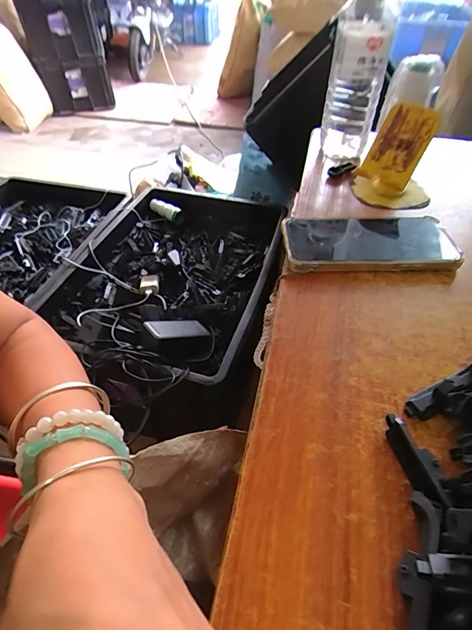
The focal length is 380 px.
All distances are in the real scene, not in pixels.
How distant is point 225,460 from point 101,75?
2.690 meters

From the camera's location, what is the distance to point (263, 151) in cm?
101.3

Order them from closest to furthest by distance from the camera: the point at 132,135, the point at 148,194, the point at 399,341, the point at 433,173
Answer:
1. the point at 399,341
2. the point at 433,173
3. the point at 148,194
4. the point at 132,135

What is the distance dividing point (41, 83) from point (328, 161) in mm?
2442

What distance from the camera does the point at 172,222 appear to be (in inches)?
40.95

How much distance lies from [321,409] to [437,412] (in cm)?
7.8

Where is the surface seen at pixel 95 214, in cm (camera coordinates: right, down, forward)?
(-38.8, -27.7, 103.8)

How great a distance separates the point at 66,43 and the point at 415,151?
251.6 centimetres

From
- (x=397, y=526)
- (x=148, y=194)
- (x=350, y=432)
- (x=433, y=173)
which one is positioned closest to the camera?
(x=397, y=526)

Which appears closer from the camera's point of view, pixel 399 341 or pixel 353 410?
pixel 353 410

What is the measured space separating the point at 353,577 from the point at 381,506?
0.041 meters

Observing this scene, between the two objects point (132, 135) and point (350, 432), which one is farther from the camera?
point (132, 135)

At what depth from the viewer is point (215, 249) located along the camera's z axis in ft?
3.167

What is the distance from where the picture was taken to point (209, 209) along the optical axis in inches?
41.39

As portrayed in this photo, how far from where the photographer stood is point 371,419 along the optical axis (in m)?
0.257

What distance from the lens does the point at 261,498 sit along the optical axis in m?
0.219

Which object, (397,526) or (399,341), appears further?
(399,341)

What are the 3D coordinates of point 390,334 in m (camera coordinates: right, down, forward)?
(0.128, 0.016, 0.312)

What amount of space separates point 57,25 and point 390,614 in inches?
113.50

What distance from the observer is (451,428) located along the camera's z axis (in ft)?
0.826

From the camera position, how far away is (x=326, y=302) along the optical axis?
337mm

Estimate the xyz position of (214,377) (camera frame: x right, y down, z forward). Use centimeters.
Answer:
(-3.6, 10.3, 62.1)

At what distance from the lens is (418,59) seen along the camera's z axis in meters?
0.497
